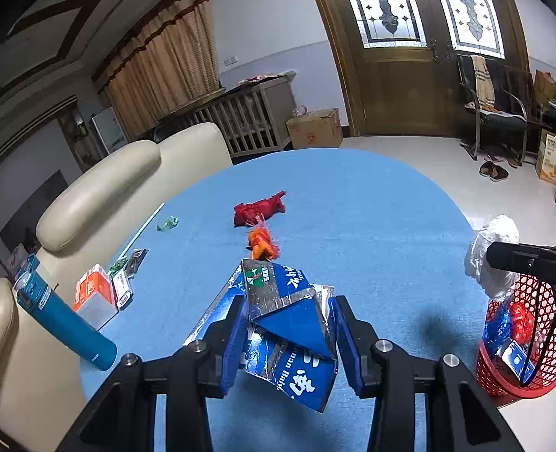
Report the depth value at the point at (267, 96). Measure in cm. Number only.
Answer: 187.9
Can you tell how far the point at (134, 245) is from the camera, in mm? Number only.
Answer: 590
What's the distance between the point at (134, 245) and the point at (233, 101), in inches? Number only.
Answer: 72.4
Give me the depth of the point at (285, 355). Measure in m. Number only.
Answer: 0.102
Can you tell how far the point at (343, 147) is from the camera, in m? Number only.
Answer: 2.273
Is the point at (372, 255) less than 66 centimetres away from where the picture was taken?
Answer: yes
